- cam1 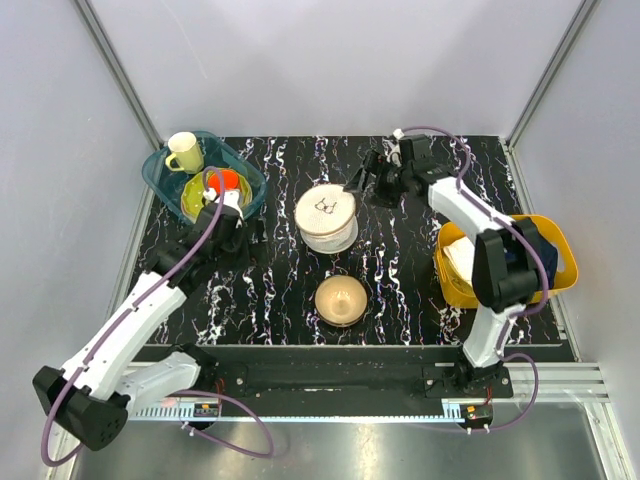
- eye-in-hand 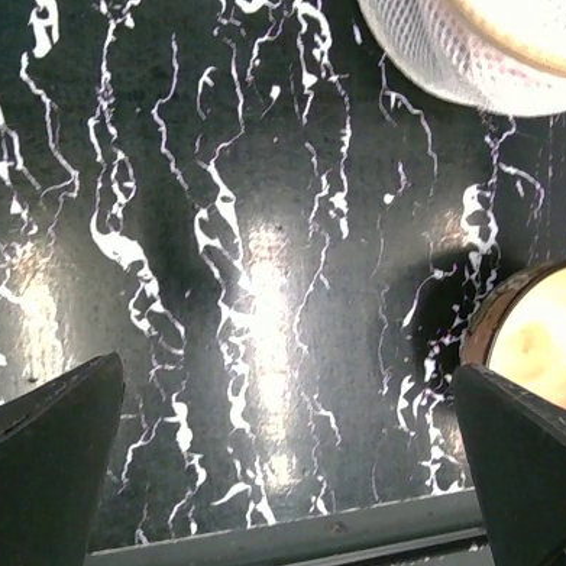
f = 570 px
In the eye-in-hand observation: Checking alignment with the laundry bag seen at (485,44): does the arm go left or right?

The laundry bag seen at (485,44) lies to the gripper's right.

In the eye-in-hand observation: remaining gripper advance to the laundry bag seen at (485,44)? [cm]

The fingertips would come level with the laundry bag seen at (485,44) after a forward move of 14.4 cm.

